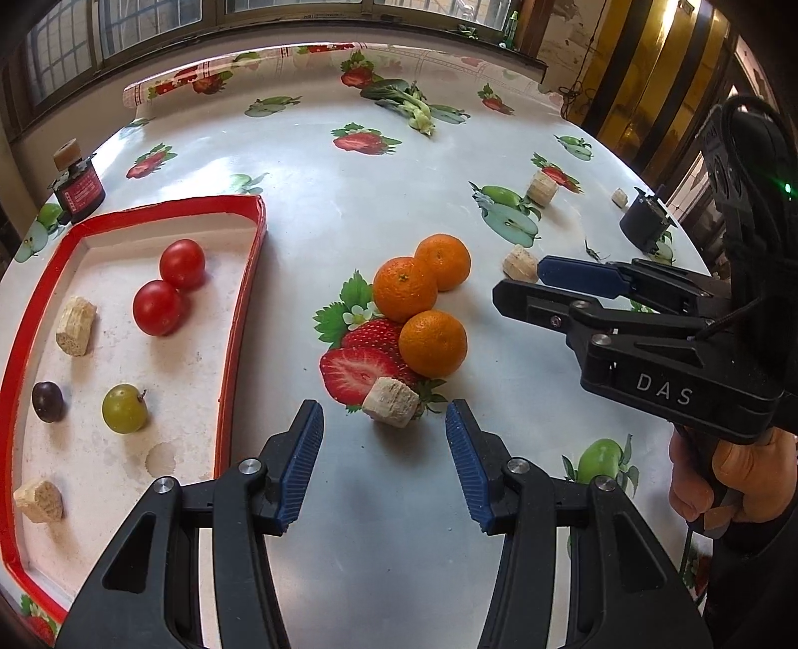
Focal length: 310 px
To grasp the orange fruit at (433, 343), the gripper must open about 3.4 cm.
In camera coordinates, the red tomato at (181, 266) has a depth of 15.1 cm.
